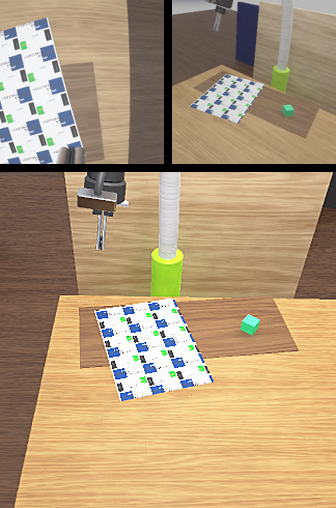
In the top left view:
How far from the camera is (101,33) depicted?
1.222 ft

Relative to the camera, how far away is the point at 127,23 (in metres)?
0.378

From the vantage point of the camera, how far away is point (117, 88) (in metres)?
0.372

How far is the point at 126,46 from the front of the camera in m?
0.377

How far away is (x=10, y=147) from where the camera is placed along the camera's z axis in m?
0.347

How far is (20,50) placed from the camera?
1.162 ft

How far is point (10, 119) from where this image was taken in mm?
349
